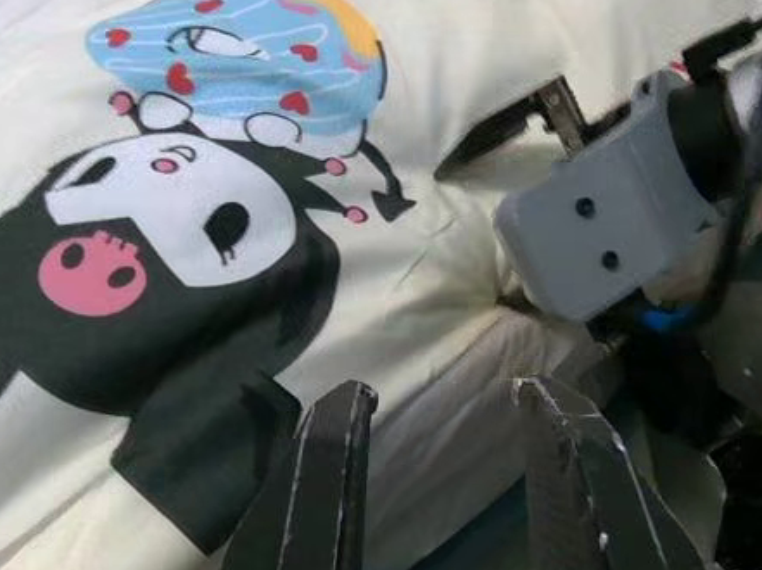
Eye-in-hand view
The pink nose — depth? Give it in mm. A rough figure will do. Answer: Roughly 255 mm
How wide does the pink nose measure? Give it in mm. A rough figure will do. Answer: Roughly 35 mm
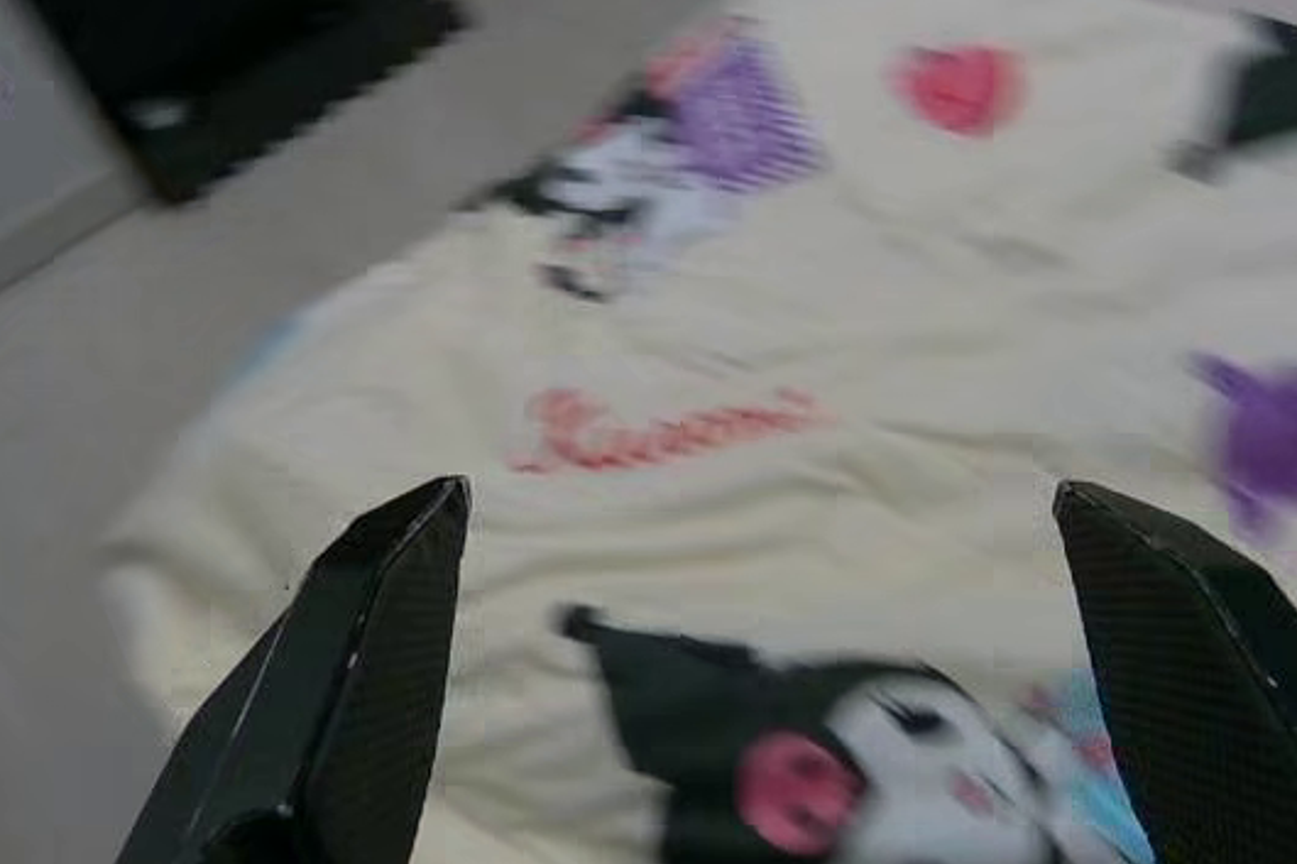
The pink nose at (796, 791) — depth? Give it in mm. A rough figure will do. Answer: Roughly 365 mm
